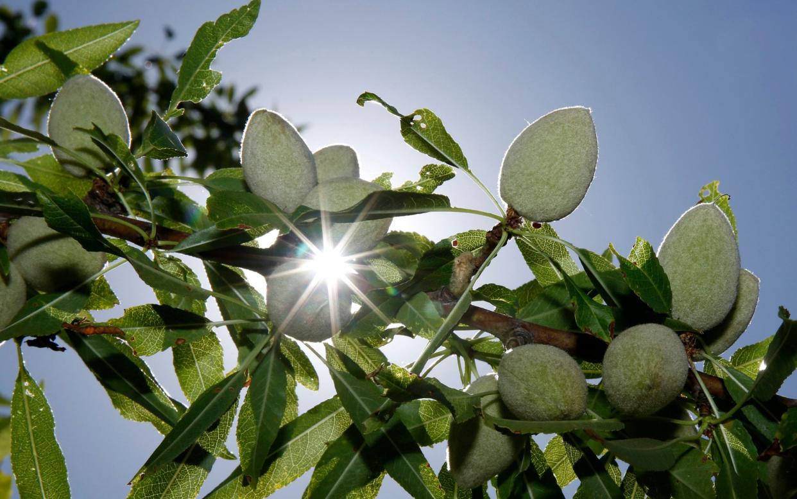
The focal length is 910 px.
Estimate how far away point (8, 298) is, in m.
0.292
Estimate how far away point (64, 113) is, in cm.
31.1
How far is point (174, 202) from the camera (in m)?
0.328
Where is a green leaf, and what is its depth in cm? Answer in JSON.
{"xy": [382, 207], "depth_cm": 25.4}
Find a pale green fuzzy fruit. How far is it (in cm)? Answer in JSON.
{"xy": [701, 265], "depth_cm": 27.6}
